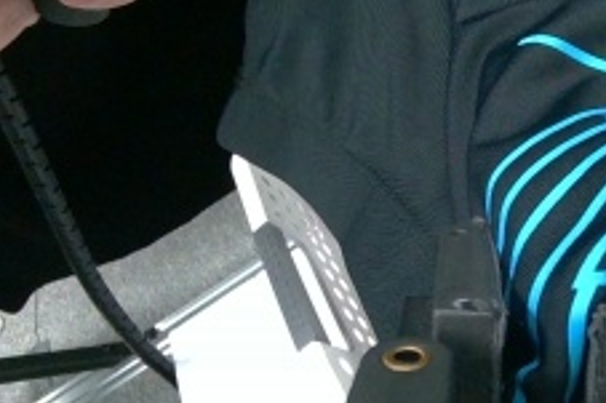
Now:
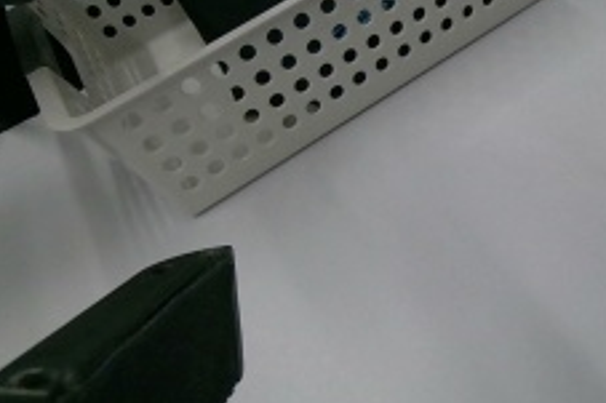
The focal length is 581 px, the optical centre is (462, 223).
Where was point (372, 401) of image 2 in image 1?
out of view
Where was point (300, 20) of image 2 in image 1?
hidden
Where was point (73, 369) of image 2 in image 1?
on the gripper
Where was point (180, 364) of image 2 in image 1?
on the gripper
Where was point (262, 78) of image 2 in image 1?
hidden
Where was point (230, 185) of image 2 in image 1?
out of view
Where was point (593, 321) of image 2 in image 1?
out of view
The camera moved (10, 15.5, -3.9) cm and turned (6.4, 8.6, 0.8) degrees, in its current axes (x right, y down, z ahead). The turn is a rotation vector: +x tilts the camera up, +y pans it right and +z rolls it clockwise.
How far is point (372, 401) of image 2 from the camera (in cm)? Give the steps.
In image 1: out of view, so can't triangulate
Depth ≈ 23.5 cm
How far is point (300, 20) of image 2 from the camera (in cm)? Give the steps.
In image 1: hidden, so can't triangulate
Depth ≈ 28.4 cm
